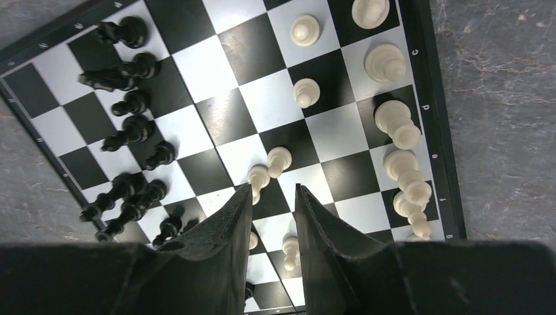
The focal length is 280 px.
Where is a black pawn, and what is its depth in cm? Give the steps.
Position in the image: (162, 157)
Endpoints: (145, 163), (173, 148)
Apparent size = sqrt((173 - 145)^2 + (163 - 148)^2) = 32 px
Real size: about 2.2 cm
Depth = focal length * real size / apparent size = 280 * 2.2 / 32 = 19.2 cm
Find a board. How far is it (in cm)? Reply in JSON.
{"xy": [226, 113], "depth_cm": 18.0}
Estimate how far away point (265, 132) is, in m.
0.182
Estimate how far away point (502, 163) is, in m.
0.183
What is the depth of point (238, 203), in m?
0.113
